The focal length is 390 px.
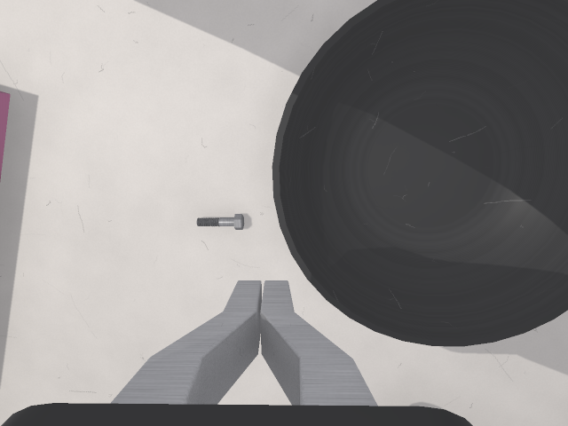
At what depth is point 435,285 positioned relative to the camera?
19.9cm

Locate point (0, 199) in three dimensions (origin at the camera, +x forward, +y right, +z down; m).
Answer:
(0.229, -0.166, -0.008)

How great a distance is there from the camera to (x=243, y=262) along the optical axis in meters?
0.225

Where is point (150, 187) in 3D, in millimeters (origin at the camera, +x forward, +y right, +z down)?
(220, -75, -14)

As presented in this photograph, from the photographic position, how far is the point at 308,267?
0.576 feet

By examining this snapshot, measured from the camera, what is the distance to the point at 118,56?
8.14 inches

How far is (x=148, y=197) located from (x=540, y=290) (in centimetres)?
20.3

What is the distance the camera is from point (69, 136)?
218 mm

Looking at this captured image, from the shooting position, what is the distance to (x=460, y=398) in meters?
0.231

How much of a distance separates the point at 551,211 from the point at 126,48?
228 mm

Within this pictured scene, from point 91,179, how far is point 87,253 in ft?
0.146

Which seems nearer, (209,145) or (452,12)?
(452,12)

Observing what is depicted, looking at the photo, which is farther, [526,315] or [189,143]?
[189,143]

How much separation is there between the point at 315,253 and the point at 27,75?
18.2 centimetres

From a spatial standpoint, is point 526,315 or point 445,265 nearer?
point 526,315

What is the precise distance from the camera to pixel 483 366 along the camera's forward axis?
0.226m

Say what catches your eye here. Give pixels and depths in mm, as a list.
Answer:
- bolt [223, 222]: 214 mm
- bowl [433, 169]: 201 mm

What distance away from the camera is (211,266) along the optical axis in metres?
0.227
